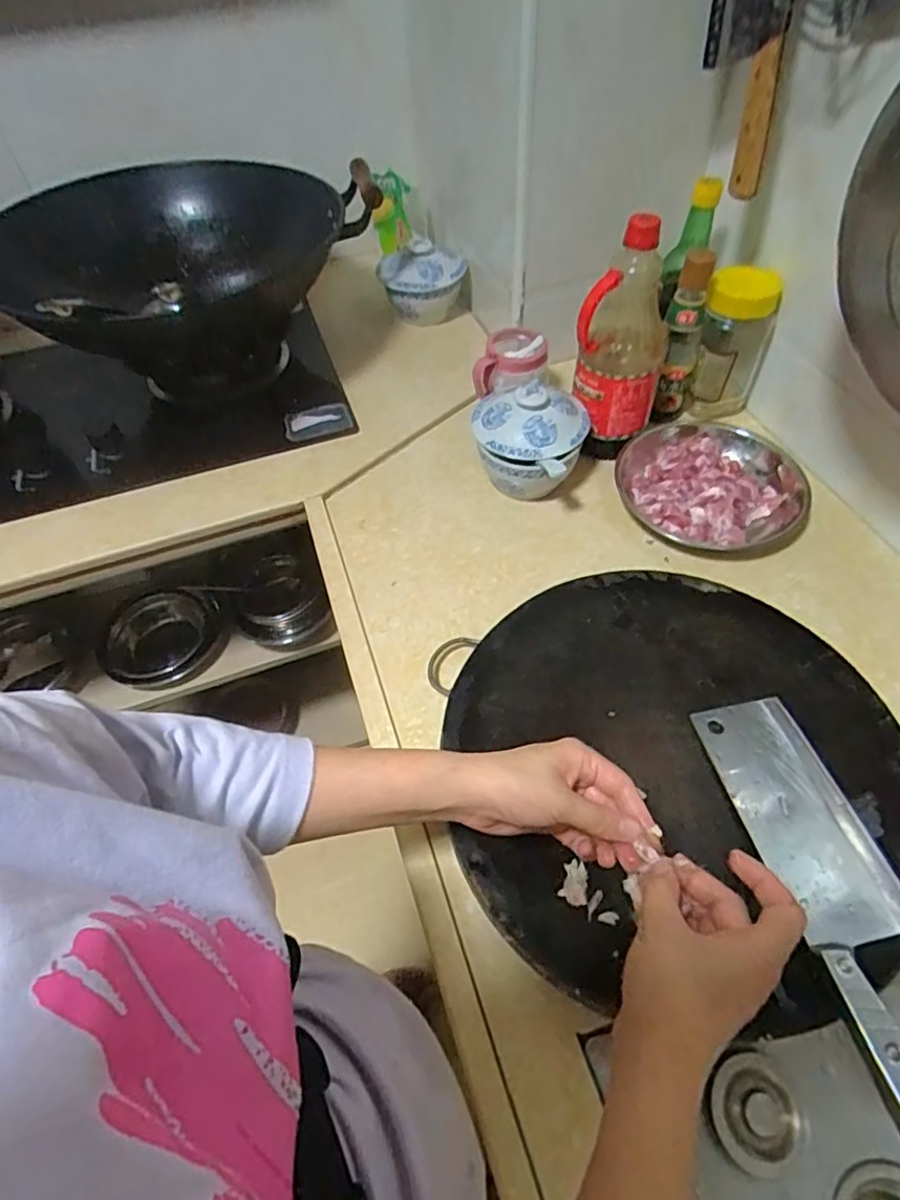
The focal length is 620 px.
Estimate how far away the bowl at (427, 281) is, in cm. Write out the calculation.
Edges: (376, 273), (467, 273)
Actual size ≈ 14.0 cm
Size in pixels = 467 - 376 = 91 px
Distance = focal length × actual size / size in pixels = 620 × 14.0 / 91 = 95.4 cm
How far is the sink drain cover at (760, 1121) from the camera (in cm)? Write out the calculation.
Edges: (724, 1058), (779, 1173)
Actual size ≈ 11.3 cm
Size in pixels = √((779 - 724)² + (1173 - 1058)²) = 127 px
Distance = focal length × actual size / size in pixels = 620 × 11.3 / 127 = 55.2 cm
